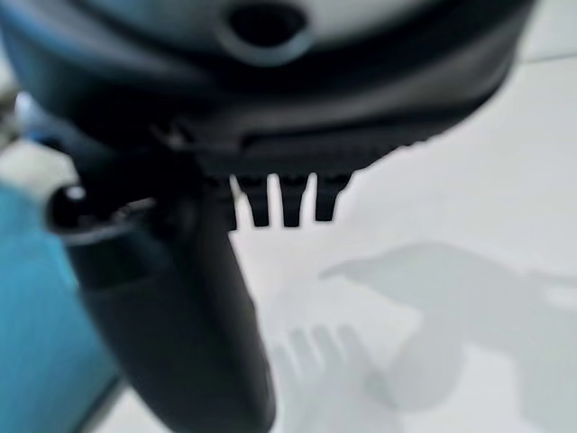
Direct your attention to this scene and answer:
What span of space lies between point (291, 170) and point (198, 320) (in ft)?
0.164

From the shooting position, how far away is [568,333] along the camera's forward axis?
21.1 cm

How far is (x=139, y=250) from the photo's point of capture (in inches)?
2.45

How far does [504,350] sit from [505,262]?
3.37 inches

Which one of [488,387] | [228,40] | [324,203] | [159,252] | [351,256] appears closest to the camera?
[228,40]

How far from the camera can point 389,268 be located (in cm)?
30.7

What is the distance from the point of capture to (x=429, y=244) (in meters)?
0.311

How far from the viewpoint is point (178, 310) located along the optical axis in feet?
0.238

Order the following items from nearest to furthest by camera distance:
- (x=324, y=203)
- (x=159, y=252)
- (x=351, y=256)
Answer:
(x=159, y=252) < (x=324, y=203) < (x=351, y=256)

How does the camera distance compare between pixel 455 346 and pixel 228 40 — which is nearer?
pixel 228 40

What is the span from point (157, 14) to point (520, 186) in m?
0.389

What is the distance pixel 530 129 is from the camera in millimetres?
347

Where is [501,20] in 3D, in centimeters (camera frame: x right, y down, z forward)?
(3.8, -3.7, 4.8)

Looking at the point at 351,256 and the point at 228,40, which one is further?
the point at 351,256

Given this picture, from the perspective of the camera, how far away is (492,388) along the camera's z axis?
0.699ft

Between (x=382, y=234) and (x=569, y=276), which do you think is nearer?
(x=569, y=276)

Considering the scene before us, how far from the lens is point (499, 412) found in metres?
0.200

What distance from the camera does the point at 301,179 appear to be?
0.123 meters

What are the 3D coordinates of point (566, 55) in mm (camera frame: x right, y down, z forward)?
(415, -253, 391)

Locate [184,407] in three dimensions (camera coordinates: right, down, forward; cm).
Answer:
(-3.3, 5.7, 8.6)

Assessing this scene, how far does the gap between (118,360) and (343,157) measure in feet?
0.270

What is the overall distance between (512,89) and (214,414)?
552 mm

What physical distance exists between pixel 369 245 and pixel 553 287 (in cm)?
16.7
